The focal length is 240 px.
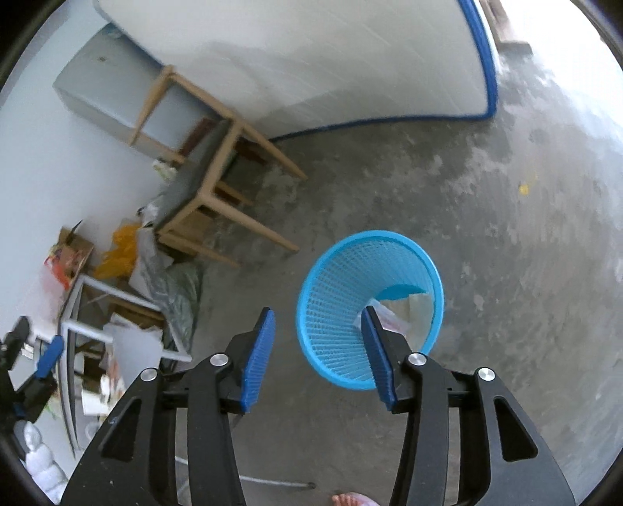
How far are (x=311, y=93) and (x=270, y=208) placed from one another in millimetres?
544

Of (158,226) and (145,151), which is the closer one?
(158,226)

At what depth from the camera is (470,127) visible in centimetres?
59.2

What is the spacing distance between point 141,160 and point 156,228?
1369 millimetres

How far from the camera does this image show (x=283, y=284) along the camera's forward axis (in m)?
0.819

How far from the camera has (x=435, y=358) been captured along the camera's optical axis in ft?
1.465

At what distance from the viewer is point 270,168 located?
4.023ft

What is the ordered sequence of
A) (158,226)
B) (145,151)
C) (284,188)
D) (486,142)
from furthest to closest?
(145,151) → (284,188) → (158,226) → (486,142)

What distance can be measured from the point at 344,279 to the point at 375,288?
9.1 cm

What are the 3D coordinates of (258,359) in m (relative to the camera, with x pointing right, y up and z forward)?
(-0.023, -0.040, 0.085)

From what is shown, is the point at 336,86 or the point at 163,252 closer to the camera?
the point at 336,86

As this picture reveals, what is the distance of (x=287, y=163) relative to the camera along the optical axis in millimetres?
858

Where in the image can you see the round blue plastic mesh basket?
(335, 311)

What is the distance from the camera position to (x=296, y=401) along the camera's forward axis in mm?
604

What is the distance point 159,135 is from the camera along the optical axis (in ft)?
3.694

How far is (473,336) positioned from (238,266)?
93.2 cm

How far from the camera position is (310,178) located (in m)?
0.964

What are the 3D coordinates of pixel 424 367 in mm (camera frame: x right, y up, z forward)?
(35, -37, 67)
